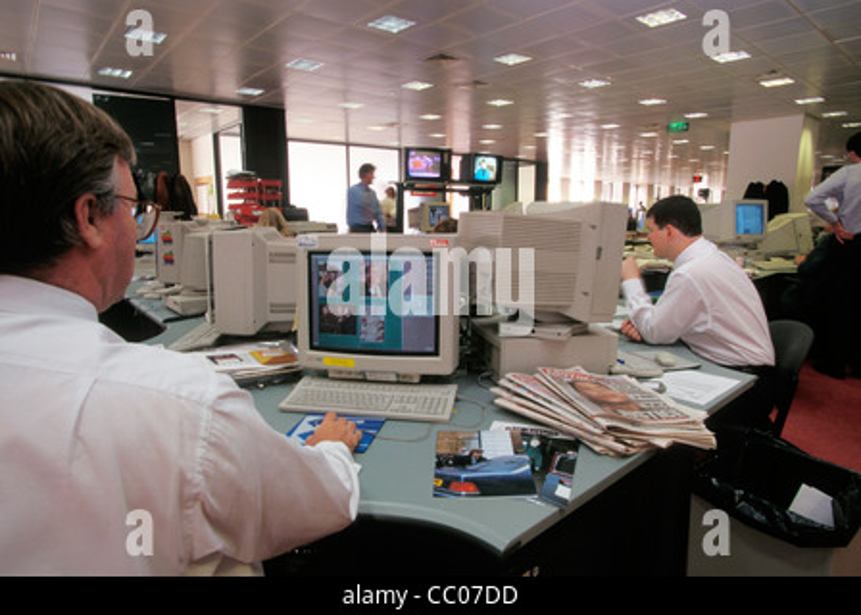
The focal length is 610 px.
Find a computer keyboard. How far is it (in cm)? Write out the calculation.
Position in the image: (371, 398)
Opposite edges: (287, 396), (452, 402)
Size in the image = sqrt((452 - 287)^2 + (402 - 396)^2) = 165 px
Physical size: about 42.7 cm
Distance = focal length * physical size / size in the image = 610 * 42.7 / 165 = 157.9 cm
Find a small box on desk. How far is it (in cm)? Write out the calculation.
Position in the image: (544, 350)
Opposite edges: (477, 350), (615, 350)
Size in the image = 615 - 477 = 138 px
Physical size: about 39.8 cm
Distance = focal length * physical size / size in the image = 610 * 39.8 / 138 = 175.9 cm
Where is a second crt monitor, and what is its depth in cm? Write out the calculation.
Position in the image: (377, 306)
Opposite edges: (298, 281), (458, 333)
Size in the image = sqrt((458 - 298)^2 + (333 - 281)^2) = 168 px
Physical size: about 45.8 cm
Distance = focal length * physical size / size in the image = 610 * 45.8 / 168 = 166.3 cm
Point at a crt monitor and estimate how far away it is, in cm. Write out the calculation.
Position in the image: (548, 258)
Opposite edges: (458, 243), (621, 264)
Size in the image = sqrt((621 - 458)^2 + (264 - 243)^2) = 164 px
Physical size: about 46.5 cm
Distance = focal length * physical size / size in the image = 610 * 46.5 / 164 = 173.0 cm
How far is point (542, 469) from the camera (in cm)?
129.9
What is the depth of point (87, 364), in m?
0.848
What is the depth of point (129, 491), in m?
0.840
